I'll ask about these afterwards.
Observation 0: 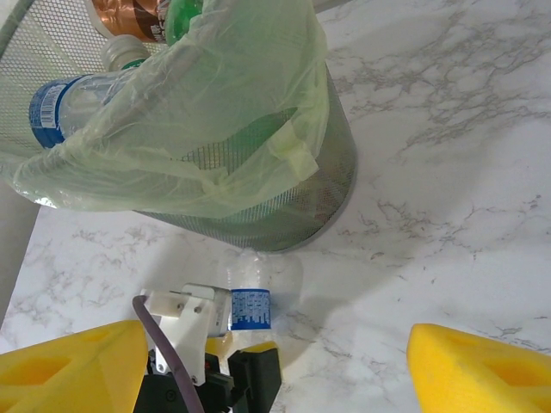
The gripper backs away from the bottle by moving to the right.
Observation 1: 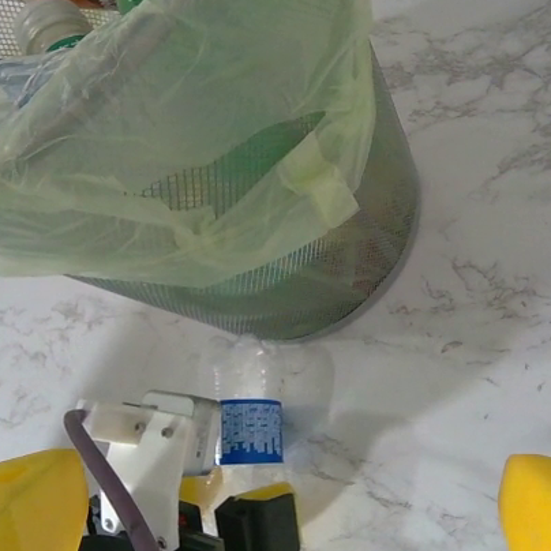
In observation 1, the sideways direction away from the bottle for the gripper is right.
